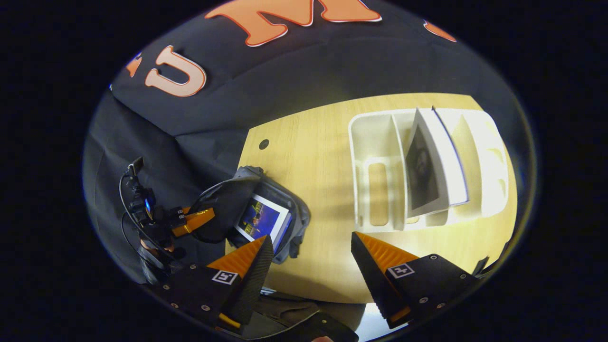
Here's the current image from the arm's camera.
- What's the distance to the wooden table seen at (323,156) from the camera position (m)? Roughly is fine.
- Approximately 0.49 metres.
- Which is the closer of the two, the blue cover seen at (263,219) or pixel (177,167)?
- Going with the blue cover seen at (263,219).
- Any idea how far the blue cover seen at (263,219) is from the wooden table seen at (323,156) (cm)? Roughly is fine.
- Approximately 29 centimetres.
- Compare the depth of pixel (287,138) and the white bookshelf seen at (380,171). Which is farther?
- Pixel (287,138) is deeper.
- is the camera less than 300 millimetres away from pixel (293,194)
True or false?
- False.
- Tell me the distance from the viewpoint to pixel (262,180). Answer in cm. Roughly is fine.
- Close to 50 centimetres.
